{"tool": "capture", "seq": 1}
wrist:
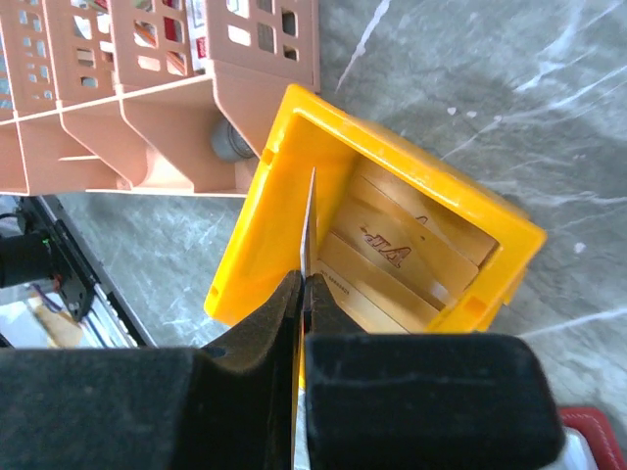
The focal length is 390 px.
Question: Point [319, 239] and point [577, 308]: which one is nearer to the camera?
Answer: Point [577, 308]

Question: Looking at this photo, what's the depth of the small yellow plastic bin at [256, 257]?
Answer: 21.9 centimetres

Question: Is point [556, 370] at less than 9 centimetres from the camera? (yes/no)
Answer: No

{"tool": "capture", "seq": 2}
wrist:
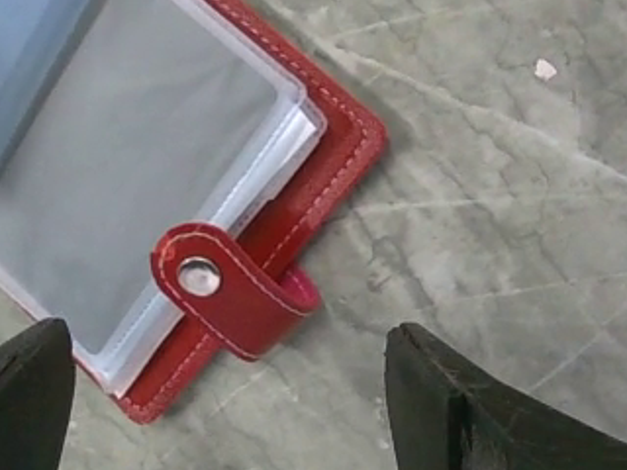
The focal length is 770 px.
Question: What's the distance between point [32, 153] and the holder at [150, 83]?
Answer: 4.0 centimetres

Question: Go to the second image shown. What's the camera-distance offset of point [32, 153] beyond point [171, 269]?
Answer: 2.7 centimetres

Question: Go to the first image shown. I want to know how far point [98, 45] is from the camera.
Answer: 28.5 centimetres

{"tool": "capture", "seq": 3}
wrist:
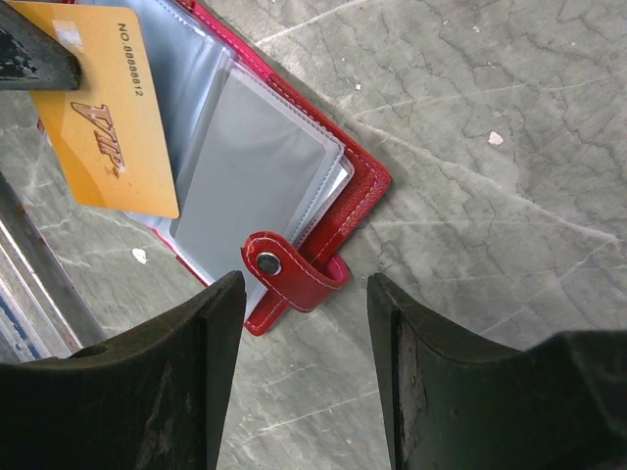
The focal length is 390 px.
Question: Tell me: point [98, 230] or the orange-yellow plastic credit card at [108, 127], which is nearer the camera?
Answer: The orange-yellow plastic credit card at [108, 127]

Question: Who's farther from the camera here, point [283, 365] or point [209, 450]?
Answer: Point [283, 365]

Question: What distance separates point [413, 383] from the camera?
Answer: 8.2 centimetres

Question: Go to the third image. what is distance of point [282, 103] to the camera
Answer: 13.6 centimetres

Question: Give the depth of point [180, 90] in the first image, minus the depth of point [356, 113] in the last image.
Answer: 6.8 centimetres

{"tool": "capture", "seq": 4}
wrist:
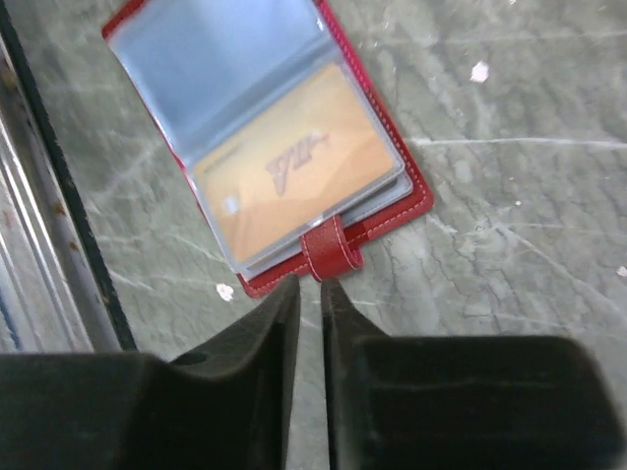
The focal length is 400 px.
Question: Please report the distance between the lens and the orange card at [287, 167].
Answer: 17.6 centimetres

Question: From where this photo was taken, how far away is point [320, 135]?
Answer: 17.0 centimetres

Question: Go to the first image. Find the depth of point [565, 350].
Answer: 19.4 centimetres

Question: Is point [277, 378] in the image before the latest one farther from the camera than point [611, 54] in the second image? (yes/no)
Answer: Yes

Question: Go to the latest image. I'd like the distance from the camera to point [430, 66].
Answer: 16.4 centimetres

